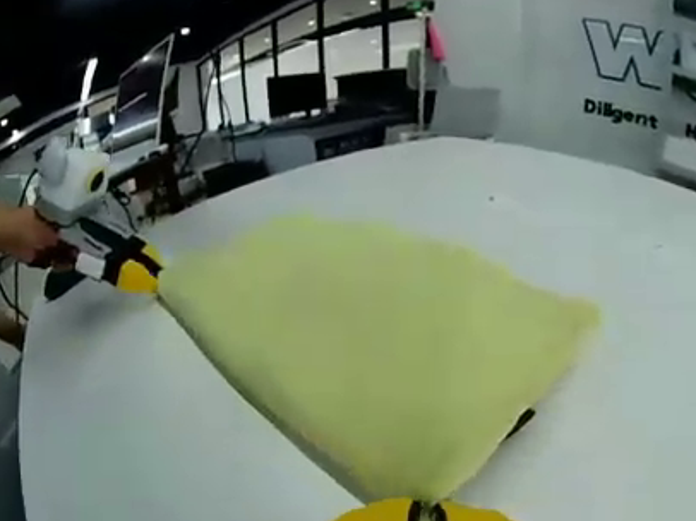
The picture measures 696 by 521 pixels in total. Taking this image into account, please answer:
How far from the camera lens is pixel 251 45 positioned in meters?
4.937

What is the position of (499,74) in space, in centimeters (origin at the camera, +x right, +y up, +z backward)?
(96.0, 135.8, -213.8)

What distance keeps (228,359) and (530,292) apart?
0.704 ft

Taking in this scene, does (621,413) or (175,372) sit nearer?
(621,413)

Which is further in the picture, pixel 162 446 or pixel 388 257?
pixel 388 257

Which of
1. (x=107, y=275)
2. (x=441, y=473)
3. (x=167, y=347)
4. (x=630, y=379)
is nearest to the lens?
(x=441, y=473)

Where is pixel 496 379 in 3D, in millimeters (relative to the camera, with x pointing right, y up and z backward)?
(73, -58, -161)

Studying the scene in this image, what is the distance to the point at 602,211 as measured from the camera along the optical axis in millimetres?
422

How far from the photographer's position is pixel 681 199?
20.31 inches

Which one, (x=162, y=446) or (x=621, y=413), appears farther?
(x=162, y=446)

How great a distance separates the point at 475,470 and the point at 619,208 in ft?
1.673

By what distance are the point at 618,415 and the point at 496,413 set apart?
2.94 inches

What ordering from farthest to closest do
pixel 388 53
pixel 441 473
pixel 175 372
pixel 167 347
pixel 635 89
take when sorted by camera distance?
1. pixel 388 53
2. pixel 635 89
3. pixel 167 347
4. pixel 175 372
5. pixel 441 473

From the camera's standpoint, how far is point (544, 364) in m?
0.168

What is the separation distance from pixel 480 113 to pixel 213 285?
2.336 meters

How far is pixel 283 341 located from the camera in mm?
227

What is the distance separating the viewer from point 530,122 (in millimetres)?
2214

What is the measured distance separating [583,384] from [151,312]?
35.0 centimetres

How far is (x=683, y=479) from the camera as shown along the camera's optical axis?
90 millimetres

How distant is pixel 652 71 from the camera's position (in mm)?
1517

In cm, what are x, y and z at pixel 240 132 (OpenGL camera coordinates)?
(-89.7, 106.5, -275.9)

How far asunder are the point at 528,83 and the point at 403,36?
1.744m

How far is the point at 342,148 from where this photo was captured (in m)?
2.322
